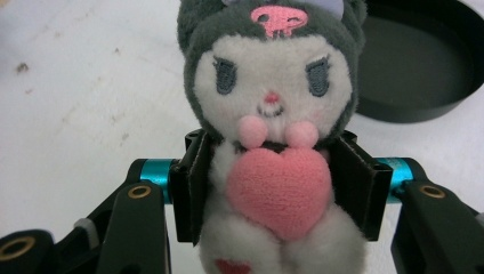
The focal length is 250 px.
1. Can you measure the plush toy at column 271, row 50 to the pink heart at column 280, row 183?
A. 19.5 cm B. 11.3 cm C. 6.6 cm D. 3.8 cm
D
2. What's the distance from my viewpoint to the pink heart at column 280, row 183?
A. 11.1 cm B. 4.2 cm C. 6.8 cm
C
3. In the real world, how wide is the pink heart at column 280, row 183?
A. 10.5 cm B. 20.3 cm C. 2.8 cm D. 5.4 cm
C
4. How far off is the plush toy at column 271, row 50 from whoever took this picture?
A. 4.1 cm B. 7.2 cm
B
